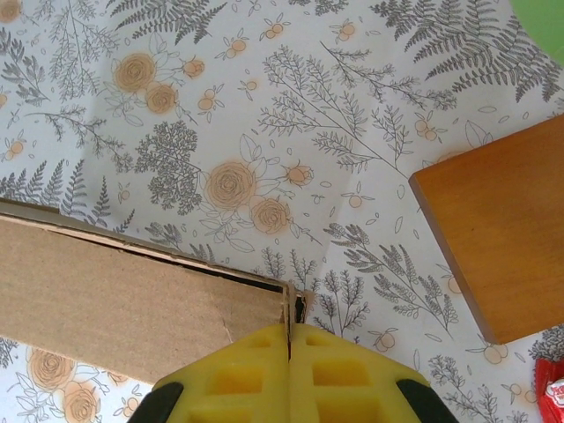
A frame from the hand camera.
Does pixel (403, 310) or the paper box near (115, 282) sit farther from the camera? Pixel (403, 310).
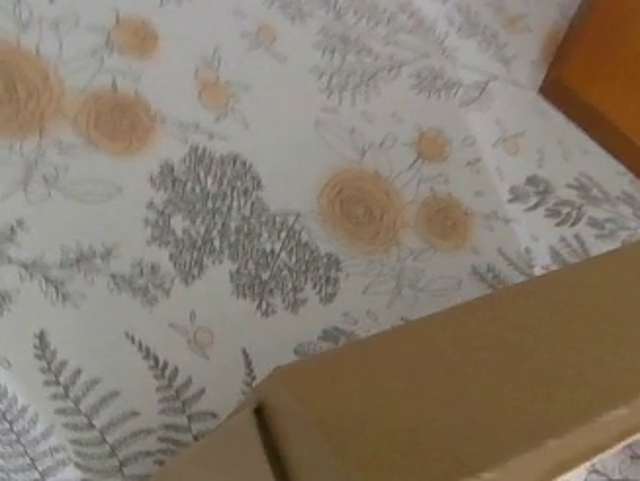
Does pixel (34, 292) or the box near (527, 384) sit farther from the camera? Pixel (34, 292).
